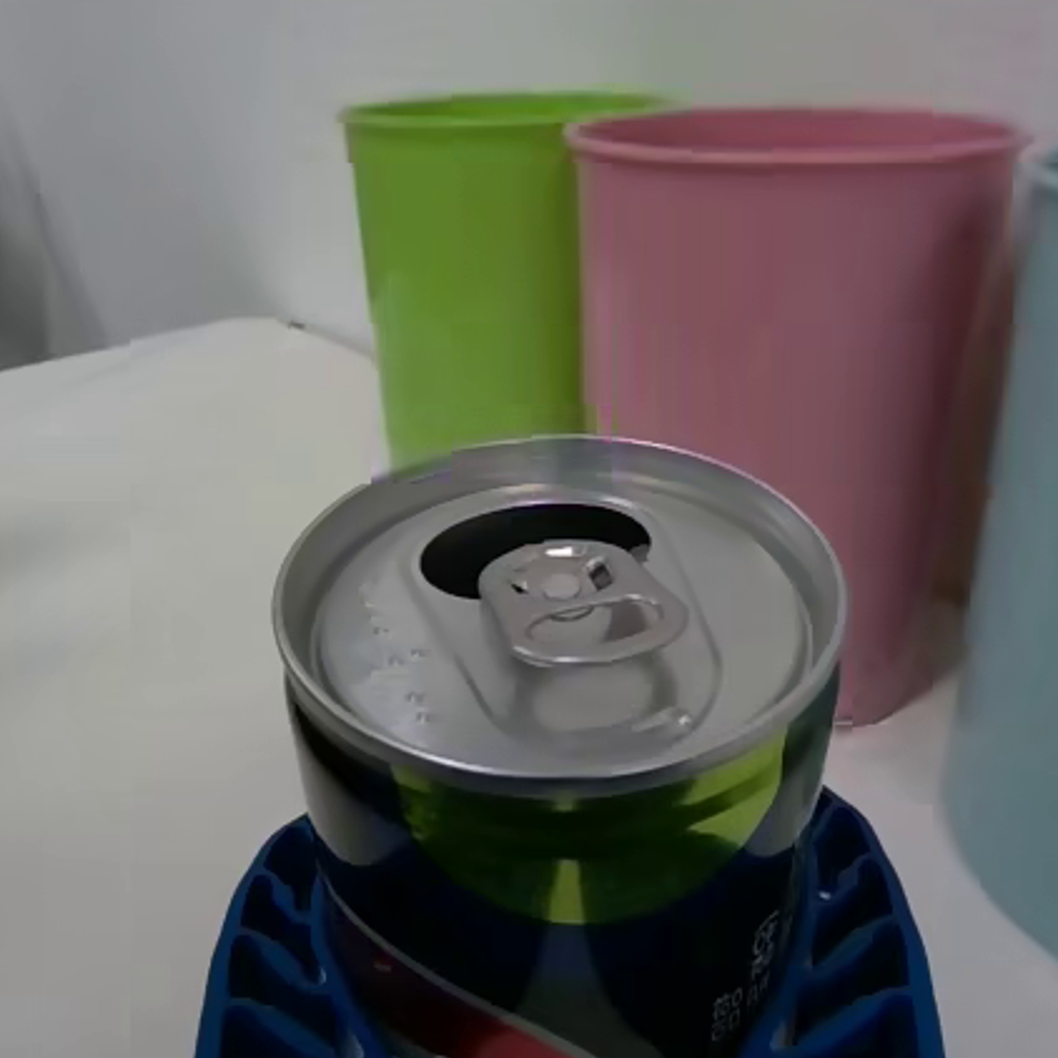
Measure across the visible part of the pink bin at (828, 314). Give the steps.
Physical span ≈ 13.7 cm
Edges: (588, 366), (962, 427)
Span in the image = √((962 − 588)² + (427 − 366)²) = 379 px
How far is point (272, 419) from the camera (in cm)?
72.2
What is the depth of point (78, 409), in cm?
75.7
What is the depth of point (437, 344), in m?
0.46
